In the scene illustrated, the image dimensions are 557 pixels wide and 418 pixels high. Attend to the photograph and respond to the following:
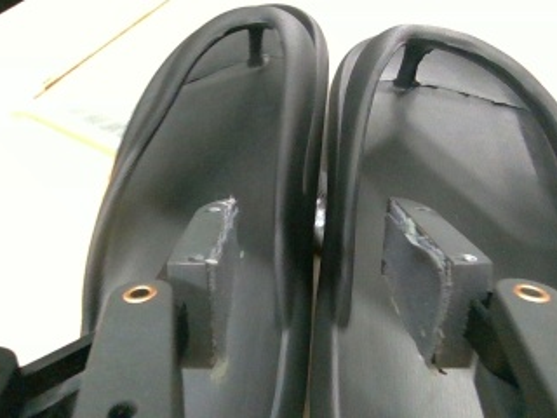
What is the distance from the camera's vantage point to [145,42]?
0.33 metres

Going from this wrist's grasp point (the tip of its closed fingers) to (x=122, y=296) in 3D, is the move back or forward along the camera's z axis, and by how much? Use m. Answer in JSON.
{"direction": "back", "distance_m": 0.044}

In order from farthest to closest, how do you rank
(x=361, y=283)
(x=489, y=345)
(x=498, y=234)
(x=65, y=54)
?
1. (x=65, y=54)
2. (x=498, y=234)
3. (x=361, y=283)
4. (x=489, y=345)

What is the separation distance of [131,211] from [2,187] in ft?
0.39

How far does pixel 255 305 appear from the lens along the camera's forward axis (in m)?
0.14

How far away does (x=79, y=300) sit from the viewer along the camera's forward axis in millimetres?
193

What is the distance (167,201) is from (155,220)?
1.2 cm

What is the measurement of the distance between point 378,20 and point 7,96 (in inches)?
12.37

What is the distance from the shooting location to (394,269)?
9.8 centimetres

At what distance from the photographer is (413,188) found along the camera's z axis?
7.50 inches

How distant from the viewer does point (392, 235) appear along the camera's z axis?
9.8 cm

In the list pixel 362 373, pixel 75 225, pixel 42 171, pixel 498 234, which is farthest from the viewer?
pixel 42 171

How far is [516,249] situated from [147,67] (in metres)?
0.29

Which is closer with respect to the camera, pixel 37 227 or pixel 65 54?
pixel 37 227

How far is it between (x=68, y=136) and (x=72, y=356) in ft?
0.81

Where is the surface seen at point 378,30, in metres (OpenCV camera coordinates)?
(0.081, -0.144, 0.304)

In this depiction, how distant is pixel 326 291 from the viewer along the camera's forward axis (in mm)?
134

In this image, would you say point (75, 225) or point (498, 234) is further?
point (75, 225)

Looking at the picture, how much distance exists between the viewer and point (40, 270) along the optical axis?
207mm

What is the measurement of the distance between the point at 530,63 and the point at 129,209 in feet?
0.90

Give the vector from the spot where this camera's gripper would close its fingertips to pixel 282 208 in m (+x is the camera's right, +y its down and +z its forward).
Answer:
(-0.008, -0.009, 0.028)

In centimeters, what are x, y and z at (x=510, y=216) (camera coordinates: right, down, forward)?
(11.3, 0.4, 18.2)

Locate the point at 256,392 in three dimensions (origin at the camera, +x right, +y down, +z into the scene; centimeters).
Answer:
(-0.7, 6.0, 12.2)

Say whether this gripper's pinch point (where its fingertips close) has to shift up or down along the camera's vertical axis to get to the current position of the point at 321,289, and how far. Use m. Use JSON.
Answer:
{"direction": "down", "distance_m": 0.021}

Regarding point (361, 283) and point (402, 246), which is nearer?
point (402, 246)

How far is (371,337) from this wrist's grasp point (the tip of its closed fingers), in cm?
4.9

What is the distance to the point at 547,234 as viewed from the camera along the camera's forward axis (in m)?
0.18
